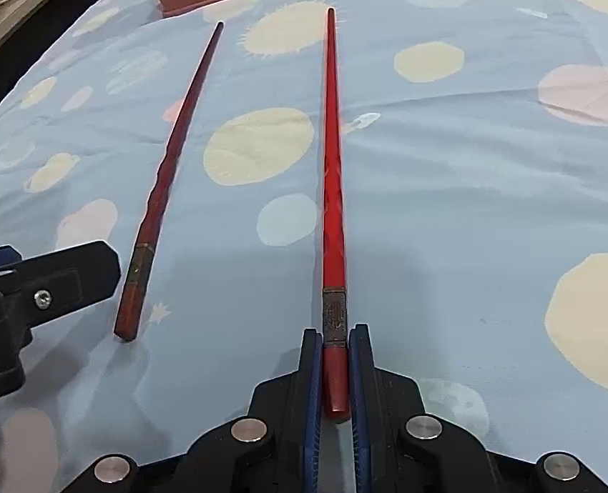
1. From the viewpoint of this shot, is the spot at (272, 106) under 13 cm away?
No.
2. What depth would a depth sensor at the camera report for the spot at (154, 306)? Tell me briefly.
Approximately 16 cm.
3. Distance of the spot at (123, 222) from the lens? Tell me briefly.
It's 19 cm away.
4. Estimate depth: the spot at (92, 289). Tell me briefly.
13 cm or so.
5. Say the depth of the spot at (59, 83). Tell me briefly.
34 cm.
